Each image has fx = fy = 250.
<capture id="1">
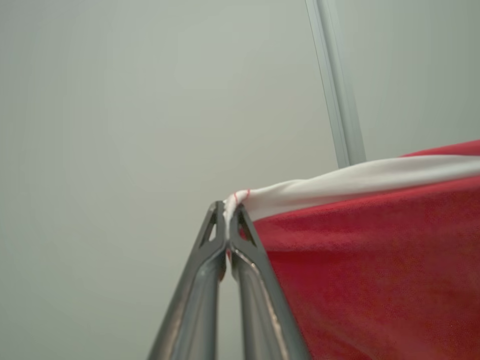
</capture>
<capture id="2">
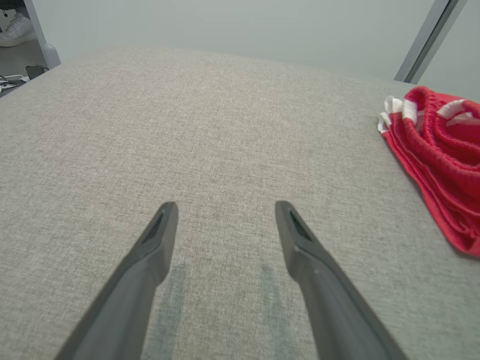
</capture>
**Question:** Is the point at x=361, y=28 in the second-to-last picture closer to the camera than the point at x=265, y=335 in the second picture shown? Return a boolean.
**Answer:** false

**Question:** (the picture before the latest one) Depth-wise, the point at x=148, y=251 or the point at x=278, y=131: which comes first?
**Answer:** the point at x=148, y=251

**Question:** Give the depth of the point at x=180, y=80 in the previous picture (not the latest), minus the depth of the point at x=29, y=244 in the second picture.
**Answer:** 35.7 centimetres

